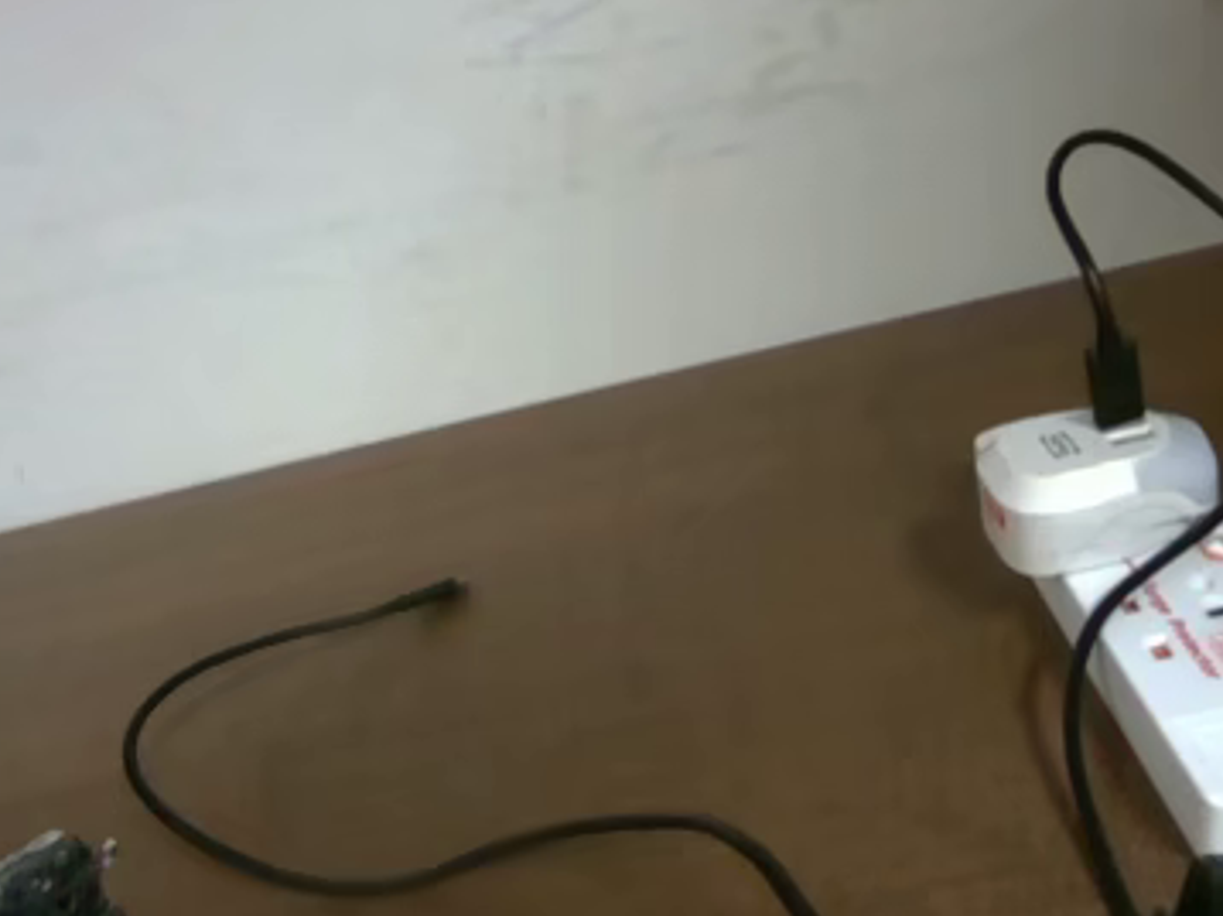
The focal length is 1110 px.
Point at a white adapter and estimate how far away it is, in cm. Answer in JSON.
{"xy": [1091, 497], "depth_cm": 34.0}
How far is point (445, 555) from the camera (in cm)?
50.7
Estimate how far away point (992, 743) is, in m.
0.333
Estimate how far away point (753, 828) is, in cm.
32.6
